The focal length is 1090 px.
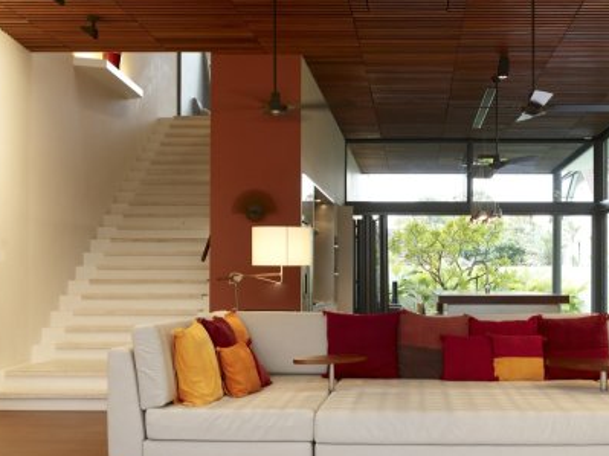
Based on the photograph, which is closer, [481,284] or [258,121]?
[258,121]

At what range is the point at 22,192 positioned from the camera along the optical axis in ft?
32.1

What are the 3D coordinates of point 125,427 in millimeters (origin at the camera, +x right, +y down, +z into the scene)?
(-925, 1041, 5907)

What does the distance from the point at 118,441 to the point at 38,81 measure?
5039mm

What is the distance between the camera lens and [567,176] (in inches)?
581

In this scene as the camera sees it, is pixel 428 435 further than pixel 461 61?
No

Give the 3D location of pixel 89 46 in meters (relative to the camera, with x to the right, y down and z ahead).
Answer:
(-1.84, -1.57, 9.49)

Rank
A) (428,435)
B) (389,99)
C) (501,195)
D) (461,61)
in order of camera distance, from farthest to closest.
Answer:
(501,195) → (389,99) → (461,61) → (428,435)

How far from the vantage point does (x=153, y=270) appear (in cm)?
1141

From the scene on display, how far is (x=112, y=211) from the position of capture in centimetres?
1255

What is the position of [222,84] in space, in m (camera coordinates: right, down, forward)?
(-0.74, -1.30, 9.91)

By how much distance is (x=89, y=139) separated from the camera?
1164cm

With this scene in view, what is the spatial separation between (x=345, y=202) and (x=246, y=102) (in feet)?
16.2

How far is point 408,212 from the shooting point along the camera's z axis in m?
14.7

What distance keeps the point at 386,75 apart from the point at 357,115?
2.56 metres

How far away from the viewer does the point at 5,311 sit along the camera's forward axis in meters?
9.43

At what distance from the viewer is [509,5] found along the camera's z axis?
776 cm

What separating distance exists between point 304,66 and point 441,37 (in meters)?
1.55

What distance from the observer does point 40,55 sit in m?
10.1

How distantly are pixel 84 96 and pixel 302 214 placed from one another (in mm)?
2879

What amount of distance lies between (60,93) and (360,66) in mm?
2923

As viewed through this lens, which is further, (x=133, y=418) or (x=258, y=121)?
(x=258, y=121)

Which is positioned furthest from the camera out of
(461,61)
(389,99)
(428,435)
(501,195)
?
(501,195)
